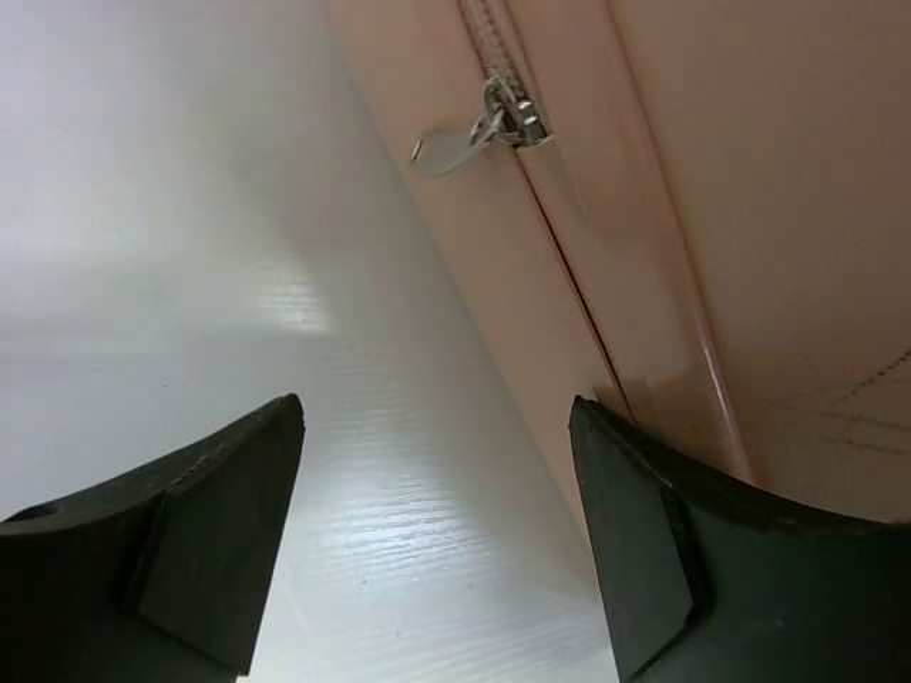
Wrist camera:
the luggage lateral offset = right by 0.032m
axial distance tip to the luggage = 0.018m
